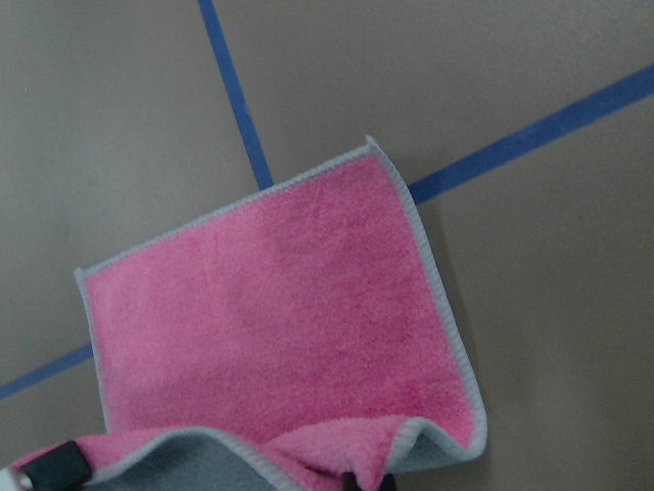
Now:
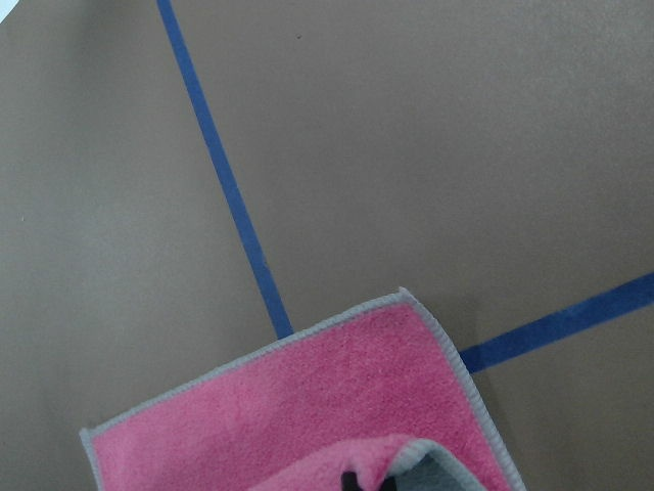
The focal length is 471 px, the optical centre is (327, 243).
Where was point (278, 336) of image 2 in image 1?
[258, 184]
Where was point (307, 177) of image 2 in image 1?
[289, 32]
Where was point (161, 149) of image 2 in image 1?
[154, 17]
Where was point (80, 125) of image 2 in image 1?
out of view
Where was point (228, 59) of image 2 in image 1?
out of view
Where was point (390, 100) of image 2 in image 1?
out of view
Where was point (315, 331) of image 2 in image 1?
[291, 180]
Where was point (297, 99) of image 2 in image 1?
out of view
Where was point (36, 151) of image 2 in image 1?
[36, 29]
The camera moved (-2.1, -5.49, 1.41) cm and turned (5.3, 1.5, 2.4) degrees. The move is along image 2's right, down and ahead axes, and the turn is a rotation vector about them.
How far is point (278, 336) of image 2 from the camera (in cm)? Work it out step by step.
Match in image 1: (258, 184)
Lens distortion: small
Without the rotation = (258, 184) rotated by (-5.3, -1.5, -2.4) degrees = (244, 231)
Shift in y = 231 - 336 = -105 px
Pixels from centre = 231 - 243 = -12 px
Depth = (focal length * move down - pixels from centre * move ahead) / shift = (471 * (-5.49) - (-12) * 1.41) / (-105) = (-2585.79 - (-16.92)) / (-105) = -2568.87 / (-105) = 24.5 cm
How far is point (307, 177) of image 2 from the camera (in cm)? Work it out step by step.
Match in image 1: (289, 32)
Lens distortion: small
Without the rotation = (289, 32) rotated by (-5.3, -1.5, -2.4) degrees = (271, 84)
Shift in y = 84 - 177 = -93 px
Pixels from centre = 84 - 243 = -159 px
Depth = (focal length * move down - pixels from centre * move ahead) / shift = (471 * (-5.49) - (-159) * 1.41) / (-93) = (-2585.79 - (-224.19)) / (-93) = -2361.6 / (-93) = 25.4 cm
